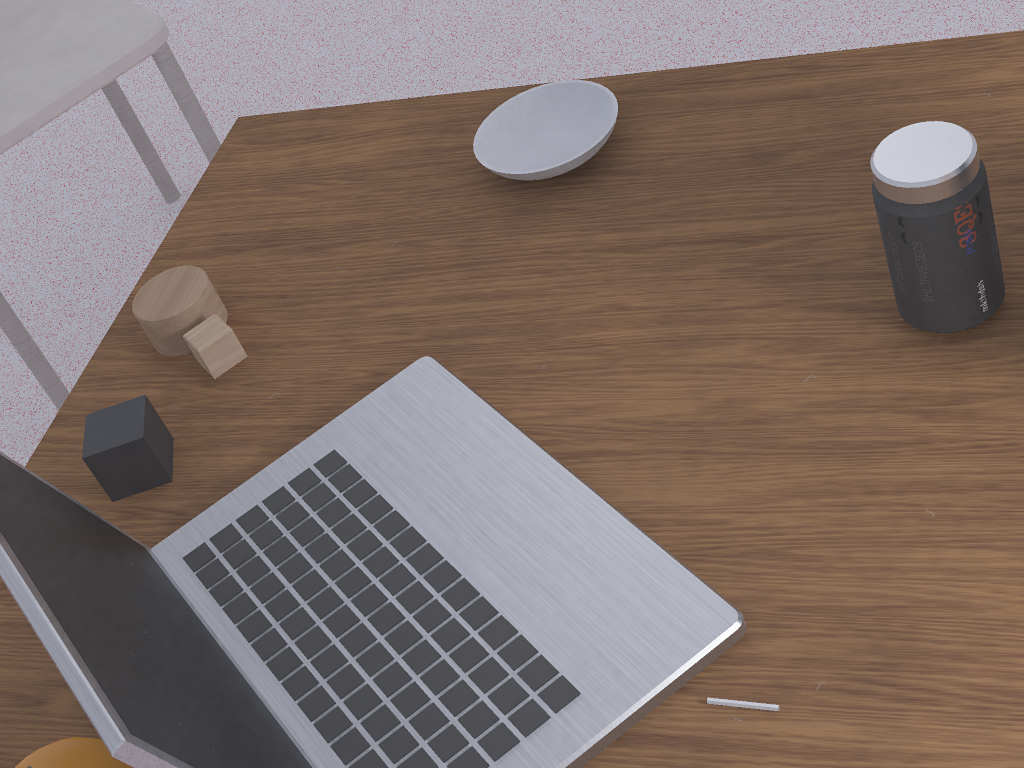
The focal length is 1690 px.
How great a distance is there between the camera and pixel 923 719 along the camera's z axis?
2.545 feet

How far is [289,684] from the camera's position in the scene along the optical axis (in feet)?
2.943

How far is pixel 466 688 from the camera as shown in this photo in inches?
33.73

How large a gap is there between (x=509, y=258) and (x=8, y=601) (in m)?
0.388

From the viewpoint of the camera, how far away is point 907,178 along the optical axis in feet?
2.891

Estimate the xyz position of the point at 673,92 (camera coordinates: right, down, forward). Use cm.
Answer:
(11.6, -20.9, 120.7)

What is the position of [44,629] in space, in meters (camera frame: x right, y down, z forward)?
(-0.197, 0.103, 0.711)

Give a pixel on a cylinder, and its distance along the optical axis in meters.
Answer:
[176, 307], 1.146 meters

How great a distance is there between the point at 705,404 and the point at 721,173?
0.217 m

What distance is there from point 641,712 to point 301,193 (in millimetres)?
583

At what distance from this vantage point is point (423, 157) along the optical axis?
1.250m

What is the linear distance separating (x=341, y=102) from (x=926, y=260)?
2144 mm

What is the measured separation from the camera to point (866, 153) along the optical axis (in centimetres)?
108.7

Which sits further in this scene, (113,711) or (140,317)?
(140,317)

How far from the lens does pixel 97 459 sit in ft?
3.446

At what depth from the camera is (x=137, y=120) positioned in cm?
278.2

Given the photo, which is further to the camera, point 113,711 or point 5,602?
point 5,602

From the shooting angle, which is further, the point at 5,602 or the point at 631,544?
the point at 5,602
